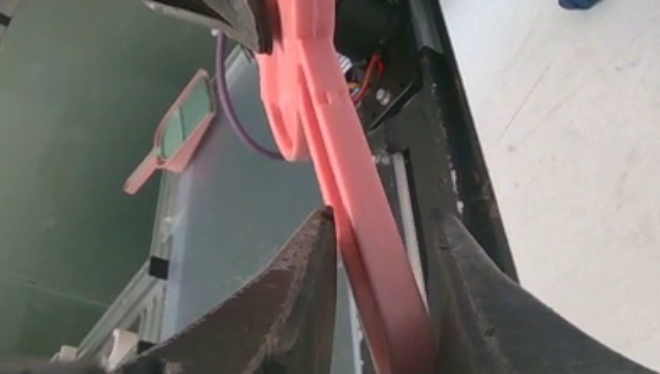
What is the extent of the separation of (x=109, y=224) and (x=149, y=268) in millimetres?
894

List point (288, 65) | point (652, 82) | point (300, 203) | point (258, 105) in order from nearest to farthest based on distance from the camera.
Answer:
point (288, 65)
point (652, 82)
point (300, 203)
point (258, 105)

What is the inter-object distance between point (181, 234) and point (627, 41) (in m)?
0.688

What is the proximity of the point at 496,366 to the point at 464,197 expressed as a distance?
425mm

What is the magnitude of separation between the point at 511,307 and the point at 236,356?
37 mm

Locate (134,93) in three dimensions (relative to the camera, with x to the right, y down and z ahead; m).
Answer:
(-0.453, -0.220, 1.740)

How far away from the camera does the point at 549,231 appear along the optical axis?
1.358 ft

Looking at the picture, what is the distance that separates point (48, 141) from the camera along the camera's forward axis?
1.704m

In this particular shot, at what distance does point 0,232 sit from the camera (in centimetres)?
172.2

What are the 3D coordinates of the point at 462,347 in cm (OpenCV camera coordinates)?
(1.8, 2.1, 9.8)

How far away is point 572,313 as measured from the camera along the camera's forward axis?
1.246 ft

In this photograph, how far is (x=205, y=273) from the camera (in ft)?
2.762

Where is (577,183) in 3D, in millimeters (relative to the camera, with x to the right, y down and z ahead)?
(142, -2, 406)

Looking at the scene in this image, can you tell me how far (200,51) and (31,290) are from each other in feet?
2.241

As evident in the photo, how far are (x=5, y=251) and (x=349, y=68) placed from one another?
1.318m

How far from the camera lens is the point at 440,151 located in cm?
53.0

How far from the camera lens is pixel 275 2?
20.1 cm

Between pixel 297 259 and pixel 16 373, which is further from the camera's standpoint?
pixel 297 259

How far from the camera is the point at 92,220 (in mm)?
1787

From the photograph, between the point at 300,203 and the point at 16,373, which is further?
the point at 300,203

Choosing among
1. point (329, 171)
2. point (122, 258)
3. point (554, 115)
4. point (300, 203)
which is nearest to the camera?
point (329, 171)

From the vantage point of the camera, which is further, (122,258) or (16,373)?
(122,258)

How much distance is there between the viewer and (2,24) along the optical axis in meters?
1.025
